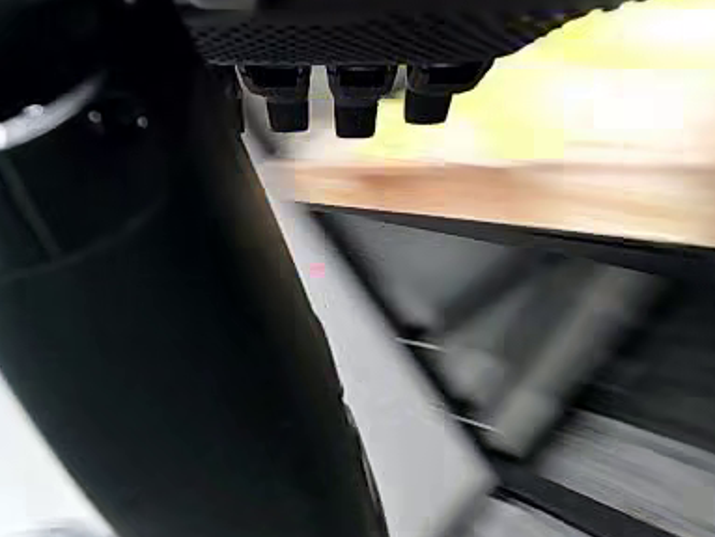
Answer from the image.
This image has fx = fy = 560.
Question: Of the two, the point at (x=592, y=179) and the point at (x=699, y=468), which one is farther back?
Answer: The point at (x=699, y=468) sits farther back.

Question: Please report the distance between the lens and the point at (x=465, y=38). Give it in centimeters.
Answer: Estimated at 7.0 cm.

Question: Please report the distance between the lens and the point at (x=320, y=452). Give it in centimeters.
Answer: It's about 9.0 cm away.

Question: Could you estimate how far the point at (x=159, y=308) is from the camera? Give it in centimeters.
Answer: I'd estimate 6.4 cm.

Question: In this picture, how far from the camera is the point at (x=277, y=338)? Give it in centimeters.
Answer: About 7.7 cm.

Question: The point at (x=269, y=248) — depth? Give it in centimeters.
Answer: Maybe 7.5 cm.

